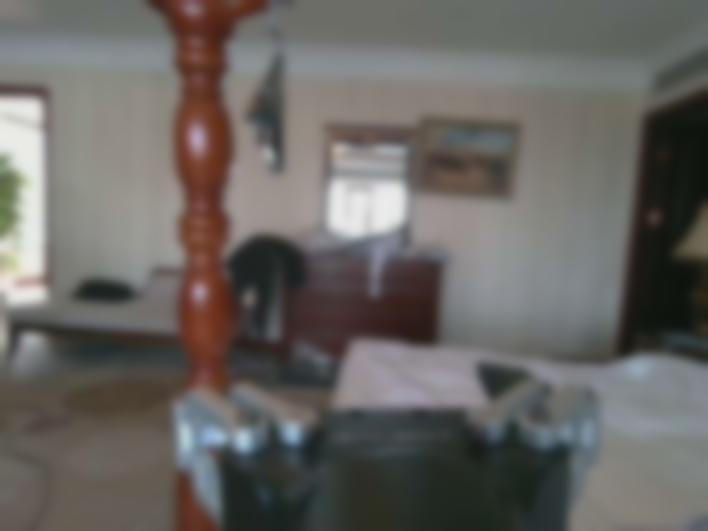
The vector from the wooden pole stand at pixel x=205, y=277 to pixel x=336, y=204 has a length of 3.1 m.
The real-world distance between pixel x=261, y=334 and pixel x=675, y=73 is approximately 3.5 m.
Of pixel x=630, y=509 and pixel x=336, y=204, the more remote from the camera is pixel x=336, y=204.
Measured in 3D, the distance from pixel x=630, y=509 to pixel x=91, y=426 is 2.4 m.
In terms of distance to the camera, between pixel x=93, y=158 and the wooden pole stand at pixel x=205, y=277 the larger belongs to pixel x=93, y=158.
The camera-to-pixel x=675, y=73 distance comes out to 3.1 m.
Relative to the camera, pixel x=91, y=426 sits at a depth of 2.2 m.
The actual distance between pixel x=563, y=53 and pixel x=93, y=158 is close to 3.9 m.
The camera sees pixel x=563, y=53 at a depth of 3.4 m.
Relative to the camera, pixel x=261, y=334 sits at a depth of 2.9 m.
